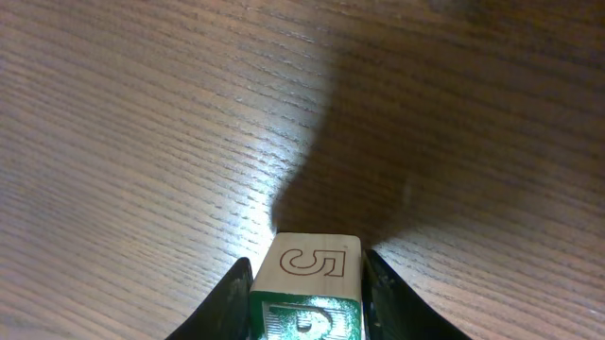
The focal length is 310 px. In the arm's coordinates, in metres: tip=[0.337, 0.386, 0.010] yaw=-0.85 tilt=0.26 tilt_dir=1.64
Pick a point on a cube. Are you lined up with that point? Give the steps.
Cube: at (305, 292)
Where the gripper would land: (298, 281)
Offset right in the image ≈ 0.004 m
Offset up in the image ≈ 0.008 m (as if seen from straight overhead; perspective puts the point's pixel below the landing spot)
Image right, in the arm's axes = (cos(yaw), sin(yaw)) = (cos(-0.85), sin(-0.85)) = (0.660, -0.751)
Image up, in the arm's axes = (-sin(yaw), cos(yaw)) = (0.751, 0.660)
Move = offset right * image right + offset up * image up = 0.004 * (0.660, -0.751) + 0.008 * (0.751, 0.660) = (0.009, 0.002) m
Target = tip + move = (0.337, 0.386) + (0.009, 0.002) = (0.346, 0.388) m
Distance to move = sqrt(0.009^2 + 0.002^2) = 0.009 m
Lined up (within 0.02 m)? 0.009 < 0.02, so yes
